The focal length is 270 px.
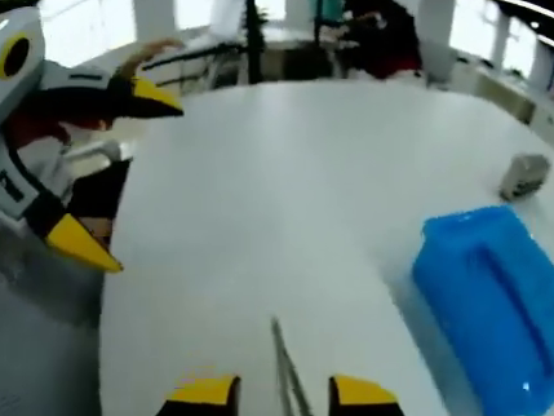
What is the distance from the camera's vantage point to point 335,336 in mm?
173

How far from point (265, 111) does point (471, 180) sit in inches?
14.46

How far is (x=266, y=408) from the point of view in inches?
5.34

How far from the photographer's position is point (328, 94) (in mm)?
572

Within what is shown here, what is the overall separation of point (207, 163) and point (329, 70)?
207.5cm

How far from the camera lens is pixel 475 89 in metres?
2.07

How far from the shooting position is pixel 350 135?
40.9 cm

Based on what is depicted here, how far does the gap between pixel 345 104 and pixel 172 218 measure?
0.42 metres

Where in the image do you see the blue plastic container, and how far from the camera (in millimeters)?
[504, 308], 172 millimeters

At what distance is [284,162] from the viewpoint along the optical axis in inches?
13.54

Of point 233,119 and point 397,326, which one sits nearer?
point 397,326

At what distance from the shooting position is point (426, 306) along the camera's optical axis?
18.5cm

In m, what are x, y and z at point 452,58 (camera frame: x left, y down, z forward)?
(-1.309, -1.193, 1.544)

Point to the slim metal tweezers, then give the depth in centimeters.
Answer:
[284,359], 16.1 centimeters

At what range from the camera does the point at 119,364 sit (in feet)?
0.50

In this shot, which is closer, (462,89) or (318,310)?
(318,310)

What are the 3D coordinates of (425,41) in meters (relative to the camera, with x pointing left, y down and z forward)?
(-1.081, -1.285, 1.551)

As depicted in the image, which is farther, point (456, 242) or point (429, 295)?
point (456, 242)

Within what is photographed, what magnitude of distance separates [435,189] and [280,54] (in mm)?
2748
